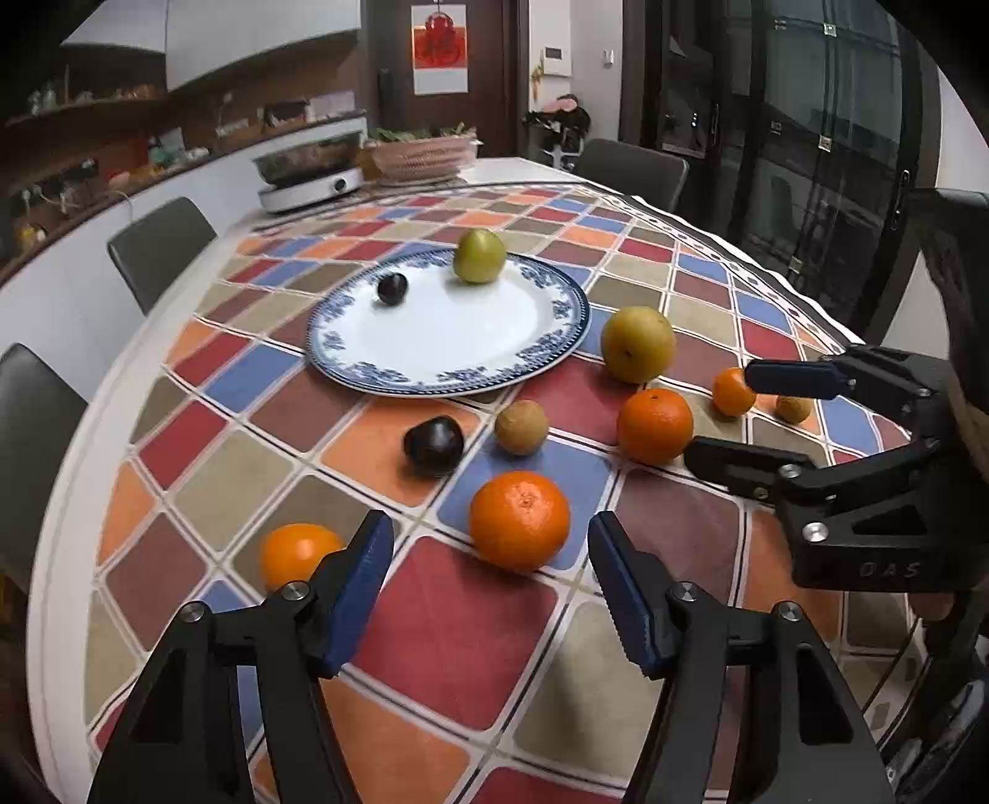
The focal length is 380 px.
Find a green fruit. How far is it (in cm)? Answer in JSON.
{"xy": [479, 261], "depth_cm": 29.9}
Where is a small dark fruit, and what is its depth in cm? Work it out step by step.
Location: (434, 444)
Opposite edges: (410, 460), (462, 434)
Span in the image = sqrt((462 - 410)**2 + (460 - 434)**2) = 58 px
Actual span ~ 2.8 cm
Distance from the camera = focal length * actual span / span in the image = 380 * 2.8 / 58 = 18.3 cm
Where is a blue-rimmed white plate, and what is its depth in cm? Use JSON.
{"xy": [455, 339], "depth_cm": 26.4}
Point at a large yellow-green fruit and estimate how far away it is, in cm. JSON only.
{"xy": [636, 336], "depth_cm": 20.3}
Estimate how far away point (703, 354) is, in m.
0.259
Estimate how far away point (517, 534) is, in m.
0.132
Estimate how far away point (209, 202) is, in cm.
127.6
